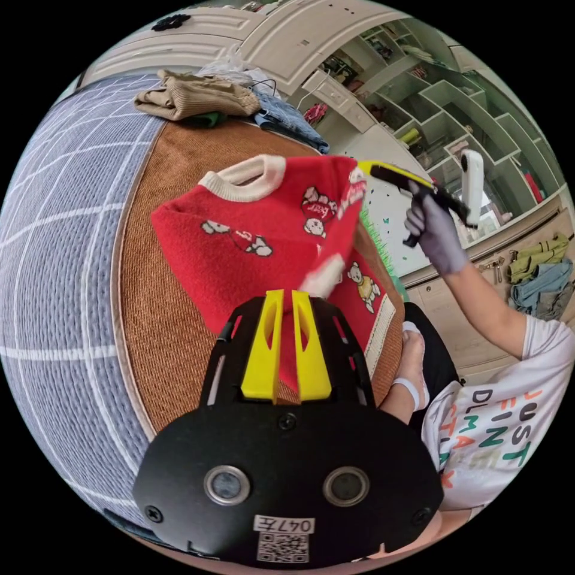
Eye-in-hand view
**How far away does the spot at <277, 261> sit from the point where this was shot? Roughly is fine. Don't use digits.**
forty centimetres

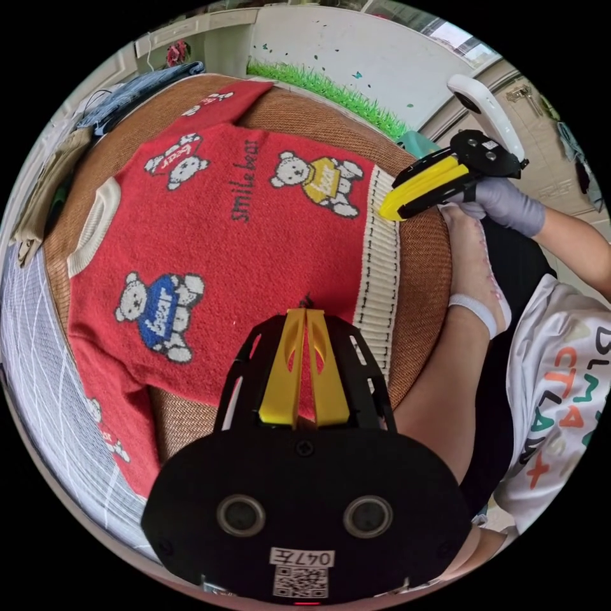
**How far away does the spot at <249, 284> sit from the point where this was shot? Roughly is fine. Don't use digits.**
twenty-seven centimetres

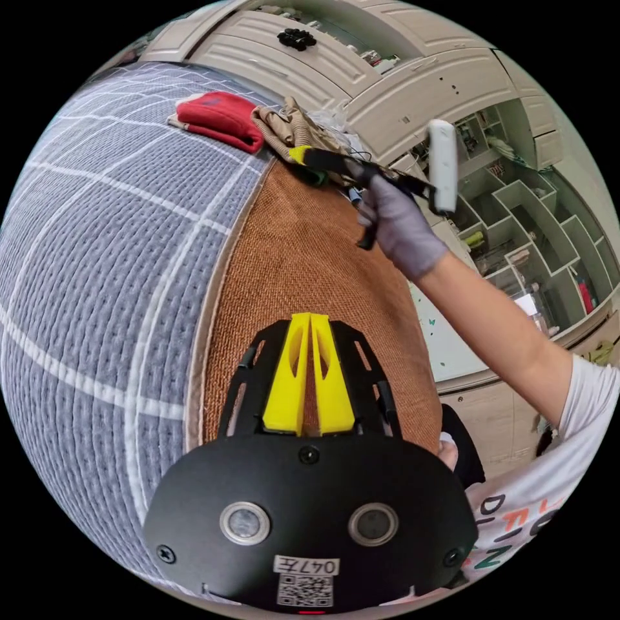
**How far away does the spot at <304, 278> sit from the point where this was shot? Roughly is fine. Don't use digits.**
forty centimetres

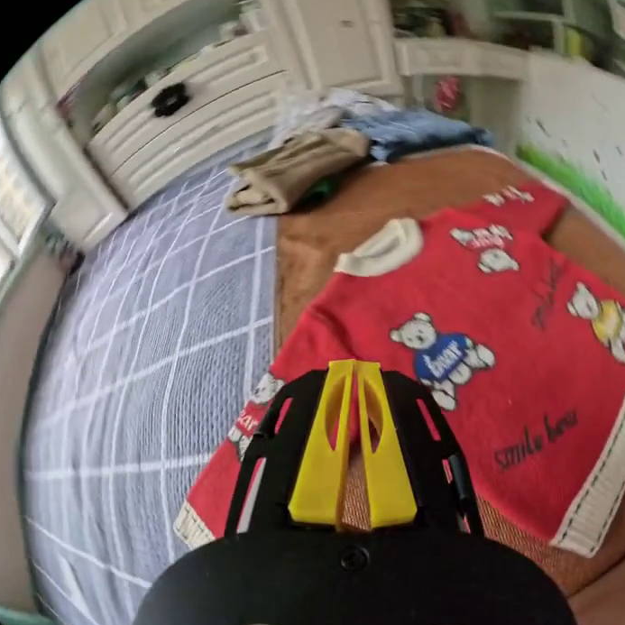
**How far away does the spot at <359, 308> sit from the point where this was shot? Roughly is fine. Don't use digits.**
fifty-two centimetres

